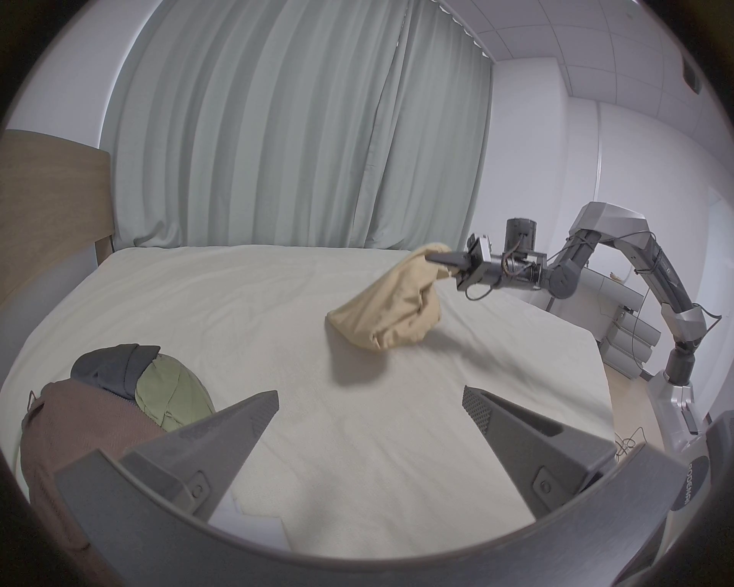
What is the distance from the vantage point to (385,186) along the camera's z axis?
128.3cm

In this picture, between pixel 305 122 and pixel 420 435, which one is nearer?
pixel 420 435

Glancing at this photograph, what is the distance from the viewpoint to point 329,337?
376 millimetres

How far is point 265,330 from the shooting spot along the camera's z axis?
35.1 cm

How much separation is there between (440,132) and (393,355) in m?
1.772

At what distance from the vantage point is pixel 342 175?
1.100m

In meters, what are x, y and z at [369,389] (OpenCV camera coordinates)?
(0.005, 0.143, 0.277)

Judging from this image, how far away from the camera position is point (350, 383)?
28.1cm

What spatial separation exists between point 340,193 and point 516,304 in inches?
46.11

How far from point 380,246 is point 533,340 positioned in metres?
1.154

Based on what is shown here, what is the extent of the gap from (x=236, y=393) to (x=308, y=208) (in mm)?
1061

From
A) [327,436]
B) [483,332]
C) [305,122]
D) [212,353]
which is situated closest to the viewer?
[327,436]

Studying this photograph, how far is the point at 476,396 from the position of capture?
0.076m

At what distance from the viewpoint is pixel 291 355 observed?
30.9 cm

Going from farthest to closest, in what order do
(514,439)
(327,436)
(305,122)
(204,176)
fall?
(305,122)
(204,176)
(327,436)
(514,439)

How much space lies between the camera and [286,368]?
0.280m

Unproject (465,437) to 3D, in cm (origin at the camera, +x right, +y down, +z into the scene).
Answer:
(13.6, 19.8, 21.8)

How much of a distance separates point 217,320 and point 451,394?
1.492 feet

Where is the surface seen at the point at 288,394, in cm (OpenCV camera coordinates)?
(-10.6, 13.7, 24.0)

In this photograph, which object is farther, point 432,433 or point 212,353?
point 212,353

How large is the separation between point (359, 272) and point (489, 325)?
0.518 metres

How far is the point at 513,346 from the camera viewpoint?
17.43 inches

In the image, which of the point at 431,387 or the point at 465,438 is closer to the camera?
the point at 465,438
